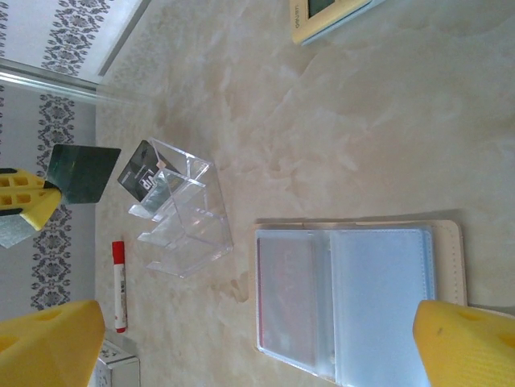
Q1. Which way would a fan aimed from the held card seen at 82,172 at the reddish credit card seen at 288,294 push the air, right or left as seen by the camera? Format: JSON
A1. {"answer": "right"}

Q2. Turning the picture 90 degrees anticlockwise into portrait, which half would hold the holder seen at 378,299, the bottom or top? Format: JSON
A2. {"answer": "top"}

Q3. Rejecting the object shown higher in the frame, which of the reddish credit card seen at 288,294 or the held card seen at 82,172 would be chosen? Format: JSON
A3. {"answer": "the reddish credit card"}

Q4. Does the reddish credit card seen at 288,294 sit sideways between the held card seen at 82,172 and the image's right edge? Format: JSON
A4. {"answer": "yes"}

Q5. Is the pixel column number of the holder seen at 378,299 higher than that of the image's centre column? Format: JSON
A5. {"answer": "yes"}

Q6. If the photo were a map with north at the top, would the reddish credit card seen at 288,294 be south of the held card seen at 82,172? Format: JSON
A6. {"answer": "yes"}

